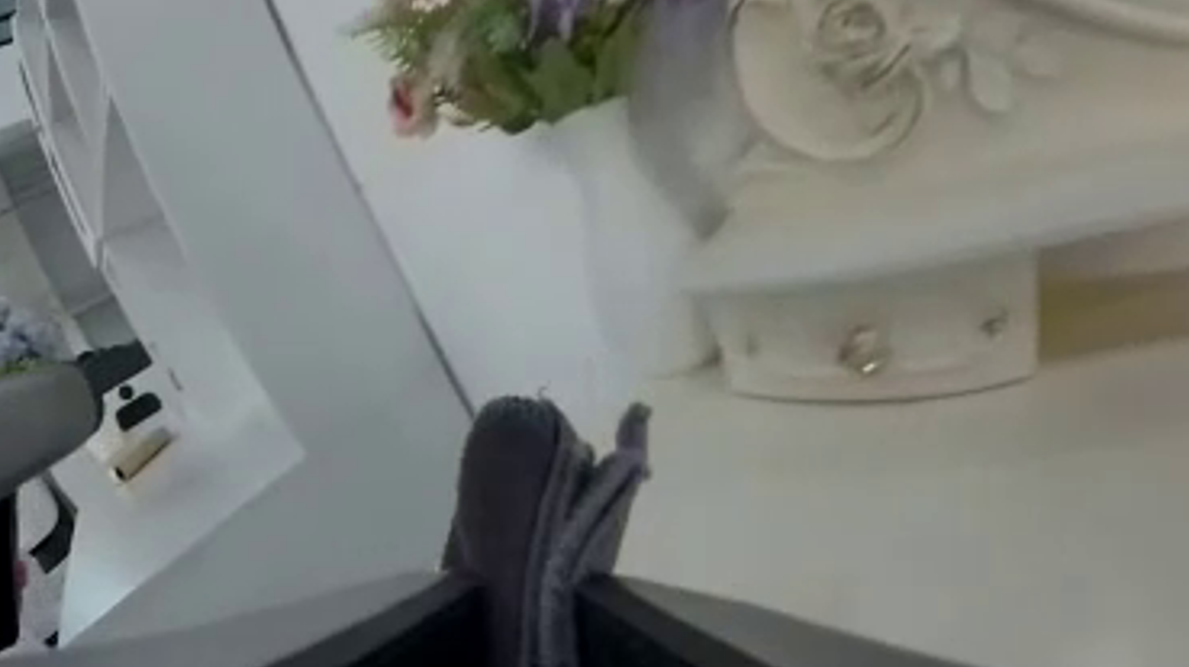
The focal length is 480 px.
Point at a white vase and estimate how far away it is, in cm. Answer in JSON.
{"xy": [642, 240], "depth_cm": 32.7}
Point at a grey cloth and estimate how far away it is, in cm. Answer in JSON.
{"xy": [542, 510], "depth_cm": 10.3}
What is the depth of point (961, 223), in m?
0.183
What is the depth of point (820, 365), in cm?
23.9
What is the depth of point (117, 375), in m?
1.338
